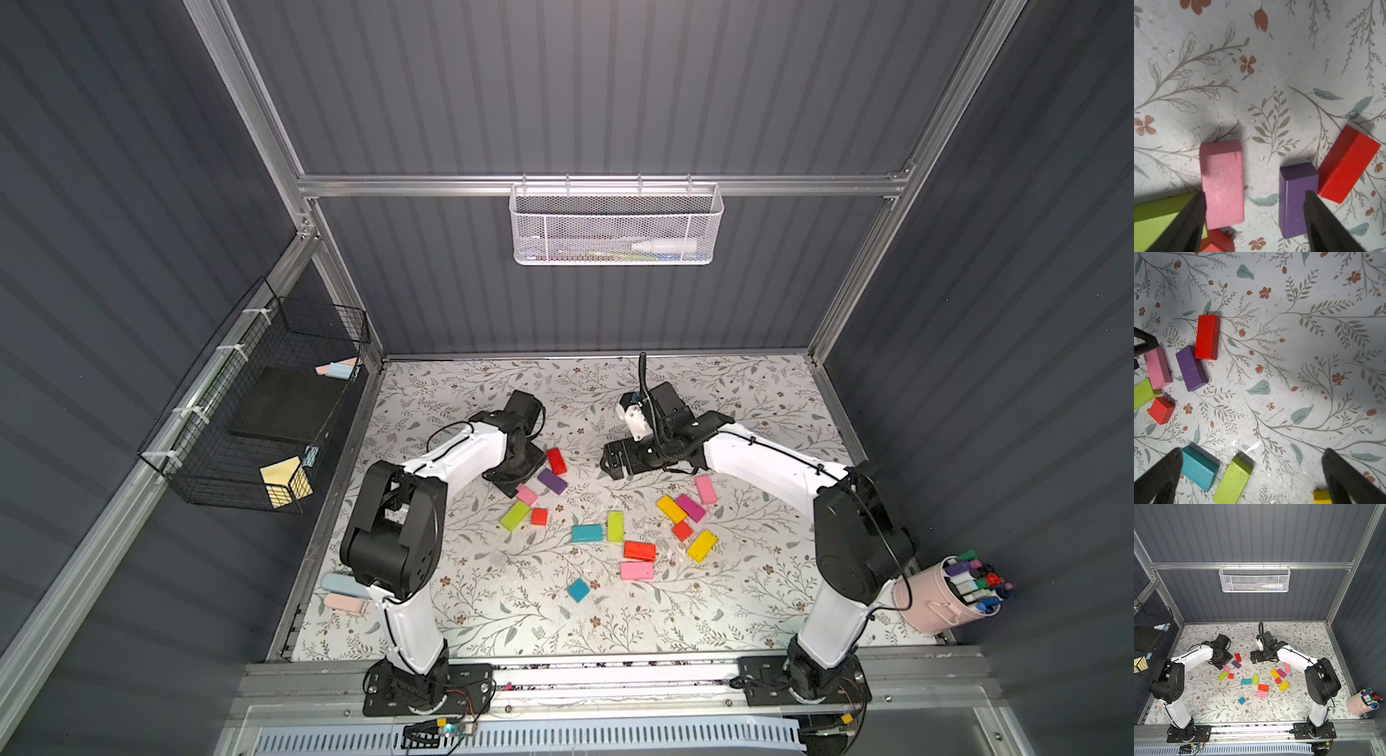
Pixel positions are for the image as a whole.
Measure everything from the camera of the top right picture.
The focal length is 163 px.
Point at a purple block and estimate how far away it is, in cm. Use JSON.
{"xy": [1295, 197], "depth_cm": 13.0}
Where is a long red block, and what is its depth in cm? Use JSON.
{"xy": [1348, 165], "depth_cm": 13.3}
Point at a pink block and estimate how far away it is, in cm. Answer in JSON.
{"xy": [1222, 185], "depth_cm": 11.0}
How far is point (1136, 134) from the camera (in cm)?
10.3
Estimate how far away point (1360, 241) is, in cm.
19.5
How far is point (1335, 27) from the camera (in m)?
0.112
